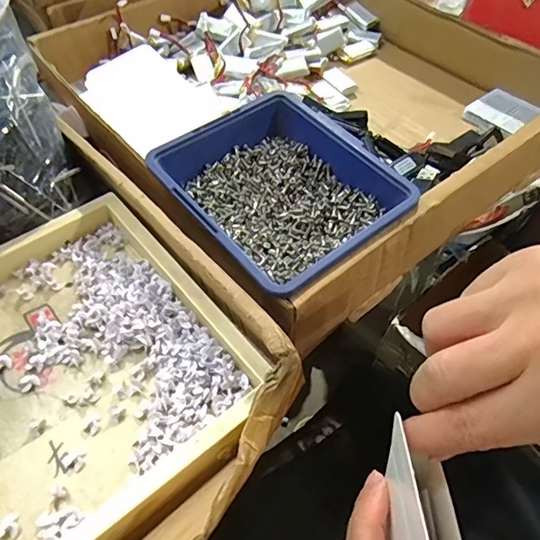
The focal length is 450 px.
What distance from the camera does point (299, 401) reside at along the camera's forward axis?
1.021m

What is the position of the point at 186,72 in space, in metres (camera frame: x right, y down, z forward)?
(-0.084, -0.197, 0.454)

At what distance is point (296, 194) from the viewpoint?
0.326 m

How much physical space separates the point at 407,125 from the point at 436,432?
0.313 m

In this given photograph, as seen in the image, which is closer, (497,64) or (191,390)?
(191,390)

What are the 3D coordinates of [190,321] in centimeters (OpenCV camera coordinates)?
(-4.8, 3.2, 27.6)

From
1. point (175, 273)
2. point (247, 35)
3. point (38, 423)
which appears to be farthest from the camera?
point (247, 35)

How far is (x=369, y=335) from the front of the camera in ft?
3.397

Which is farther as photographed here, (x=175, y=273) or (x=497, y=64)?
(x=497, y=64)

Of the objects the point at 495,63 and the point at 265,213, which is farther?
the point at 495,63

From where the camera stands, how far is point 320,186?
322 millimetres

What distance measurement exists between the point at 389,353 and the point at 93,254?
1.927 ft

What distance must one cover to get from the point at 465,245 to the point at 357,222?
0.616 metres

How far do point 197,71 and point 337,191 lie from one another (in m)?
0.230

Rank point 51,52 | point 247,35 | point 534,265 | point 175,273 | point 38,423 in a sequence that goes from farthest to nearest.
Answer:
1. point 247,35
2. point 51,52
3. point 175,273
4. point 38,423
5. point 534,265

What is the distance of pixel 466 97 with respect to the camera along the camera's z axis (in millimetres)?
472

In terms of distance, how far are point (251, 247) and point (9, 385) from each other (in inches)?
6.38

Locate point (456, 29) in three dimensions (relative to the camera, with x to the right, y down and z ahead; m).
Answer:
(0.178, -0.230, 0.435)

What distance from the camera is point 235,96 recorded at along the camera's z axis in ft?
1.380

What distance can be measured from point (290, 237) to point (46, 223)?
0.167 m

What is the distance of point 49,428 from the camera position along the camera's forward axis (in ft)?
0.806

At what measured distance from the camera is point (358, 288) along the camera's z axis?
0.917 feet

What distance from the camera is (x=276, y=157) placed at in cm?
33.4
